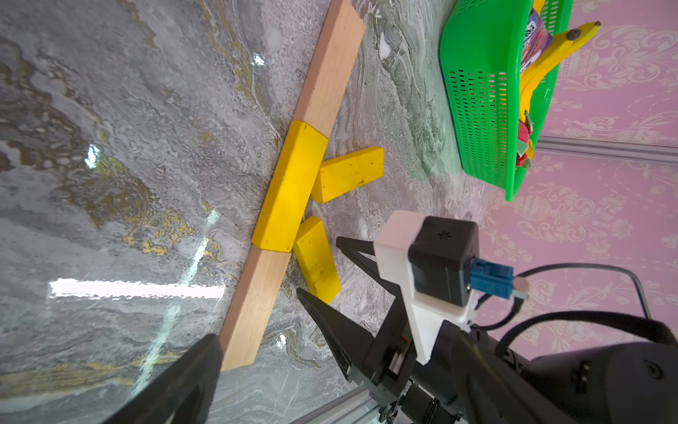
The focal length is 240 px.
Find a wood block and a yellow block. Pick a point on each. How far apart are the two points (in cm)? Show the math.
Wood block: at (265, 268), depth ≈ 17.7 cm
Yellow block: at (304, 146), depth ≈ 17.5 cm
Gap across the image ≈ 9.0 cm
Depth gap = 17.7 − 17.5 = 0.2 cm
Total distance = √(gap across the image² + depth gap²) = √(9.0² + 0.2²) = 9.0 cm
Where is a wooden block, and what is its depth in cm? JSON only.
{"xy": [314, 258], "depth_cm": 21.5}
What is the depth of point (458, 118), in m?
0.376
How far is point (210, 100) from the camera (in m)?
0.137
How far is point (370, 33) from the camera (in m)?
0.216
